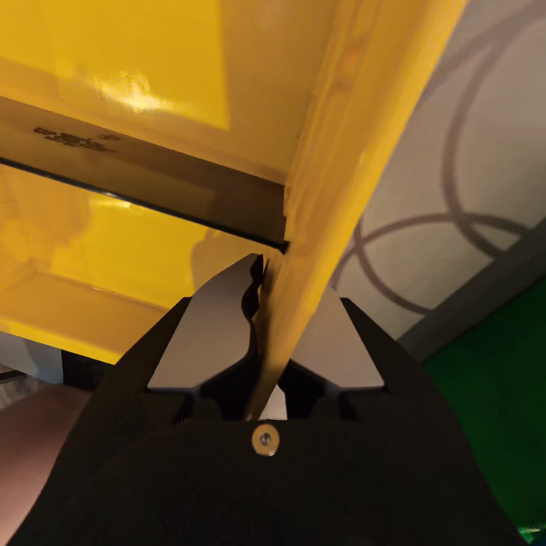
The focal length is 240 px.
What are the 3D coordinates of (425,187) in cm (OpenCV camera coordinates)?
(8.2, -4.6, 13.1)

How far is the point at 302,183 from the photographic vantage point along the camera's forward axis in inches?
3.47

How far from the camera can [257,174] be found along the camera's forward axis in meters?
0.137

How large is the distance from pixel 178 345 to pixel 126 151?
0.101 meters

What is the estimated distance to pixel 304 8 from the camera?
0.100m

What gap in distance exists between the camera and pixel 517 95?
4.21 inches

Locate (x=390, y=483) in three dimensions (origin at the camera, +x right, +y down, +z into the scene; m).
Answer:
(0.022, 0.039, 0.045)

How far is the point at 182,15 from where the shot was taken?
10.6cm

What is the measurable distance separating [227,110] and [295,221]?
0.083m

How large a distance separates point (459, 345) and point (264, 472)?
189mm

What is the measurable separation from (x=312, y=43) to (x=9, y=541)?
0.173 meters

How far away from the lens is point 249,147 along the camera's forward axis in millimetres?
131

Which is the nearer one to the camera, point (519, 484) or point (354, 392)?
point (354, 392)

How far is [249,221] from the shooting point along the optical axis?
9.1 centimetres

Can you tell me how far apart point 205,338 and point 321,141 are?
72 millimetres

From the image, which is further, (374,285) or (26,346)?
(26,346)

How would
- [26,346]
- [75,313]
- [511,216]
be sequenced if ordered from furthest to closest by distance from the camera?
1. [26,346]
2. [75,313]
3. [511,216]

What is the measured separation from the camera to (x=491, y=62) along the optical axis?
0.337 feet

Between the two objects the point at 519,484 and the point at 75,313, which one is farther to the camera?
the point at 75,313

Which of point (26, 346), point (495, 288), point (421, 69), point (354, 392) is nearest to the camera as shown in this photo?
point (421, 69)

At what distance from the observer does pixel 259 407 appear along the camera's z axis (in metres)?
0.082

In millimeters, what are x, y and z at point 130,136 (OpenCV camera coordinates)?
(-82, -78, 135)

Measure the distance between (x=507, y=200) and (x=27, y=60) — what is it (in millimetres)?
262
